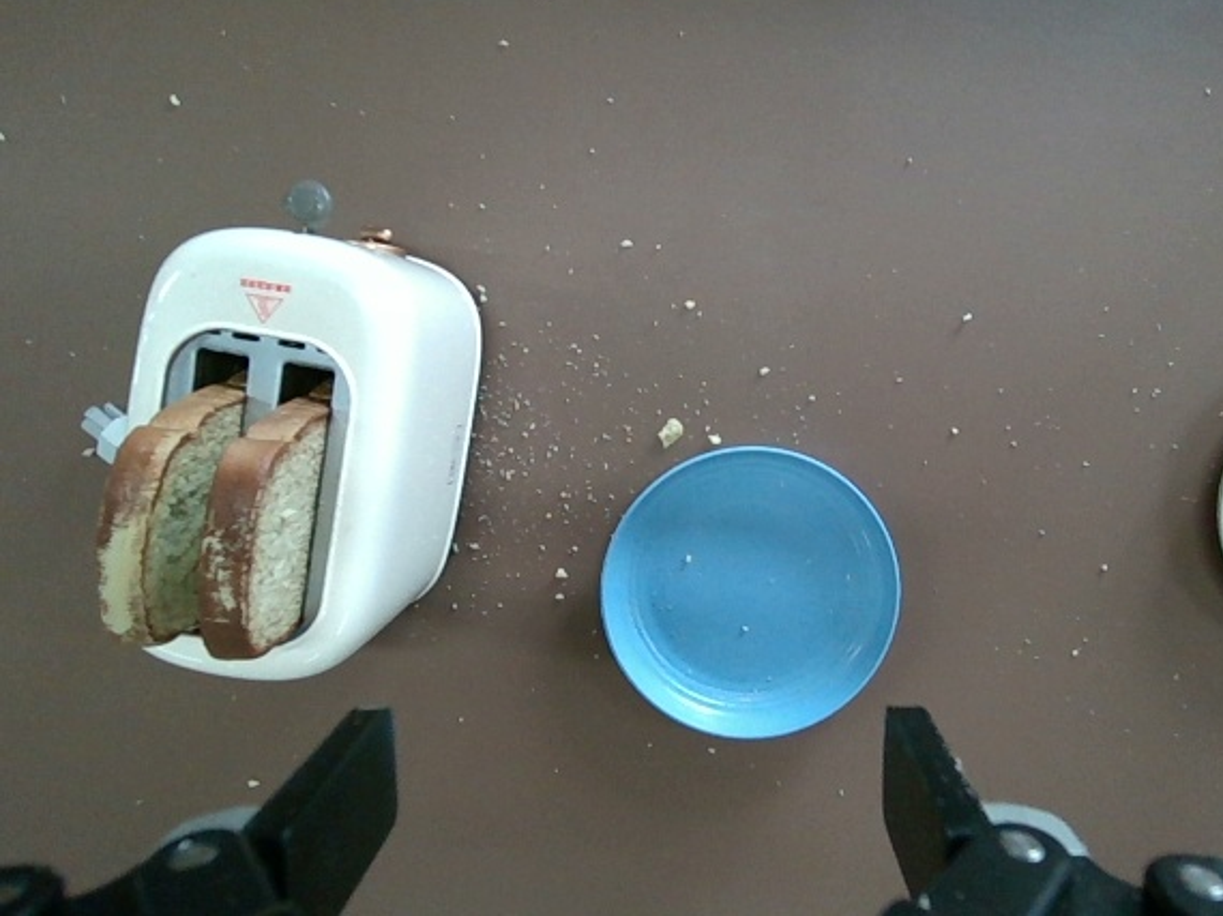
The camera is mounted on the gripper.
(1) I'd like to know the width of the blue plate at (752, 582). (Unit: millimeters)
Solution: 197mm.
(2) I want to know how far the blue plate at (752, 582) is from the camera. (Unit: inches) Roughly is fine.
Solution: 22in.
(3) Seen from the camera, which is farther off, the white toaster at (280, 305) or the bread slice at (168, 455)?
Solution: The white toaster.
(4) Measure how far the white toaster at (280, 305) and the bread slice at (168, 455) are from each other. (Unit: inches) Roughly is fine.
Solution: 3in.
